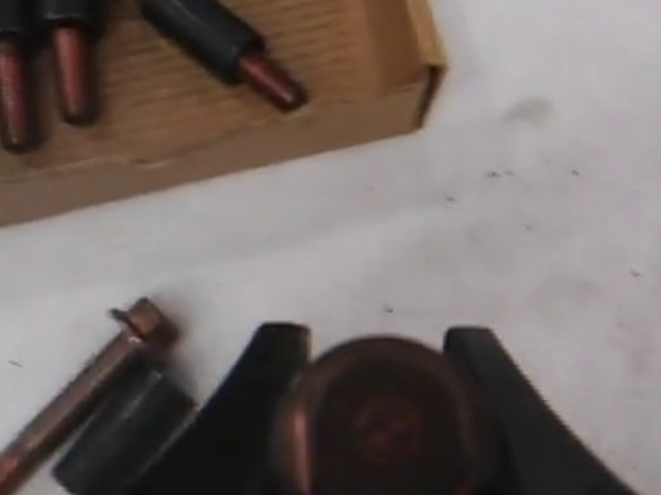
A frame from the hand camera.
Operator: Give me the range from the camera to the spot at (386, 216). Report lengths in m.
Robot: Around 0.262 metres.
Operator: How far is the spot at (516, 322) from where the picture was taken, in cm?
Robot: I'd estimate 25.4 centimetres.
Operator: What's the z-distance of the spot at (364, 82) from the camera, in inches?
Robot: It's about 10.7 inches away.
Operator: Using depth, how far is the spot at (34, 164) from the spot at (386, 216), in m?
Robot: roughly 0.100 metres
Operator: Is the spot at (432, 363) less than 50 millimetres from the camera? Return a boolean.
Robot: false
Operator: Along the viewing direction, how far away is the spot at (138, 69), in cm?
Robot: Somewhere near 27.2 centimetres.
